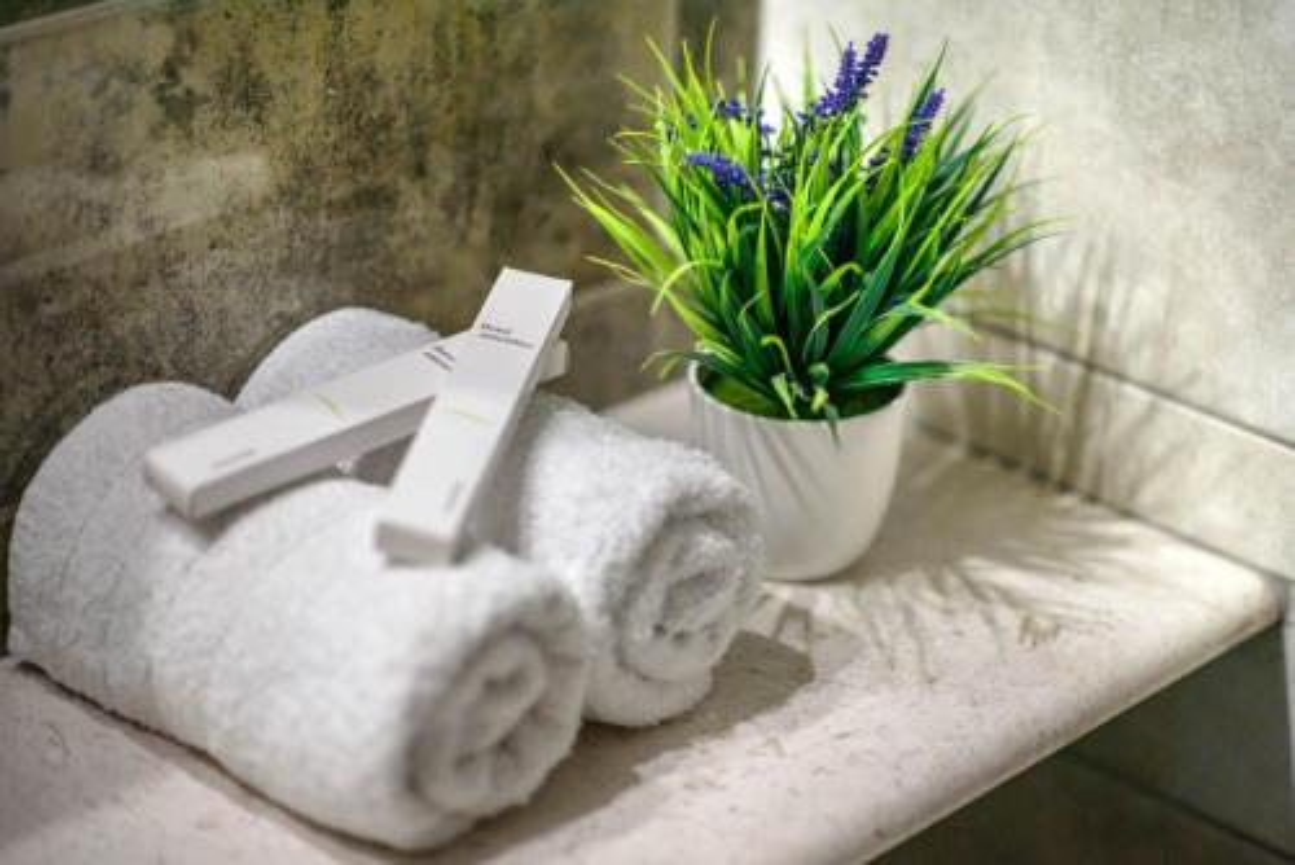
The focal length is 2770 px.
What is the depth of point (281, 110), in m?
1.353
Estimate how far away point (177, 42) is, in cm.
130.1
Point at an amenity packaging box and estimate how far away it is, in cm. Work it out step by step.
Location: (306, 431)
Endpoints: (156, 488), (560, 343)
Size in pixels = √((560 − 156)² + (488 − 343)²) = 429 px
True size ≈ 19.3 cm
Distance from the camera = focal length × true size / size in pixels = 2770 × 19.3 / 429 = 124.6 cm
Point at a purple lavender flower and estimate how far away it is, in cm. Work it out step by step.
Location: (850, 78)
Endpoints: (819, 117), (887, 34)
Size in pixels = √((887 − 819)² + (117 − 34)²) = 107 px
True size ≈ 5.1 cm
Distance from the camera = focal length × true size / size in pixels = 2770 × 5.1 / 107 = 132.0 cm
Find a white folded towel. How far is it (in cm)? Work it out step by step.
Location: (596, 532)
Endpoints: (317, 319), (736, 630)
Size in pixels = √((736 − 317)² + (630 − 319)²) = 522 px
True size ≈ 23.7 cm
Distance from the camera = focal length × true size / size in pixels = 2770 × 23.7 / 522 = 125.8 cm
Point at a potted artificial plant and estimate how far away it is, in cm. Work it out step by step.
Location: (811, 278)
Endpoints: (806, 81), (827, 573)
Size in pixels = √((827 − 806)² + (573 − 81)²) = 492 px
True size ≈ 24.1 cm
Distance from the camera = focal length × true size / size in pixels = 2770 × 24.1 / 492 = 135.7 cm
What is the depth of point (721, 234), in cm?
134.9
